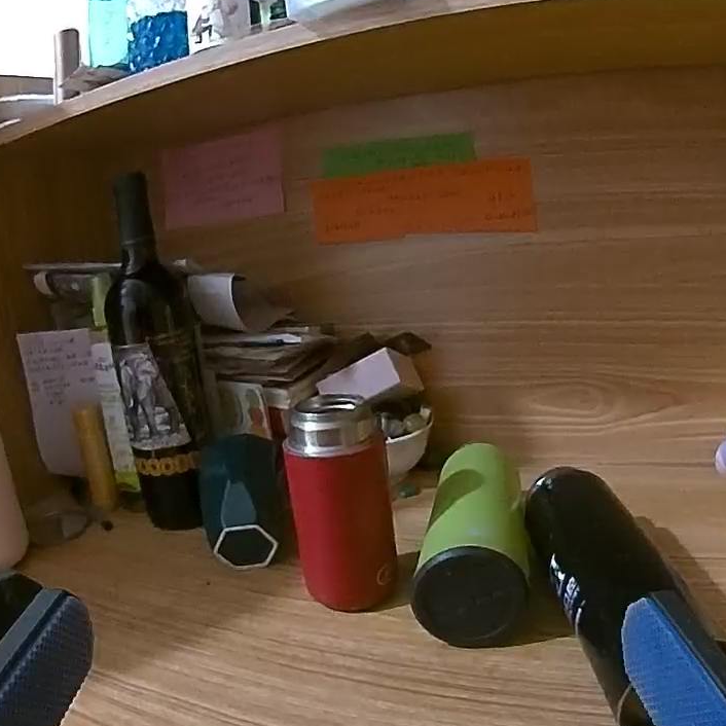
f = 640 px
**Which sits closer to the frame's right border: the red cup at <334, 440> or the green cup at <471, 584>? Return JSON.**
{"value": "the green cup"}

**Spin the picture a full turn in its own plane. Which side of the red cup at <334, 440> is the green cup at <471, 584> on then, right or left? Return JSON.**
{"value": "right"}

